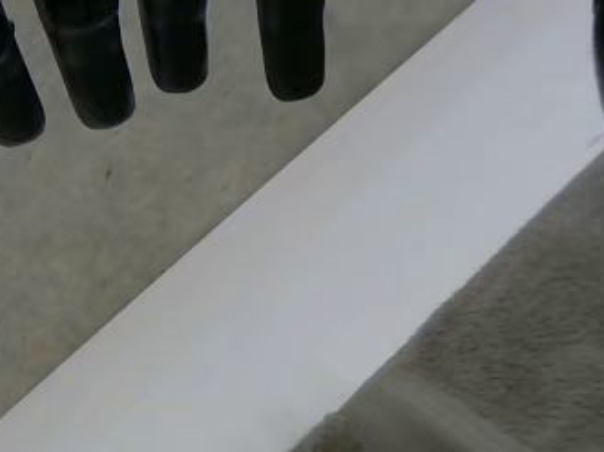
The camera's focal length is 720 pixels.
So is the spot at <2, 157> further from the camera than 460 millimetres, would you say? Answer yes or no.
Yes
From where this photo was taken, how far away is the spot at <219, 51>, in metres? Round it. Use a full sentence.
The range from the camera to the spot at <219, 51> is 0.67 metres.
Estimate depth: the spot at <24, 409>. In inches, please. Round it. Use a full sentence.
Seen from the camera, the spot at <24, 409> lies at a depth of 24 inches.
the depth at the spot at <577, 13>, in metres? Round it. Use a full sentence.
The spot at <577, 13> lies at roughly 0.58 metres from the camera.
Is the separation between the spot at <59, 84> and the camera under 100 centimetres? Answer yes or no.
Yes
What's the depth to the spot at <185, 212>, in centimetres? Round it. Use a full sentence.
The camera is separated from the spot at <185, 212> by 67 centimetres.
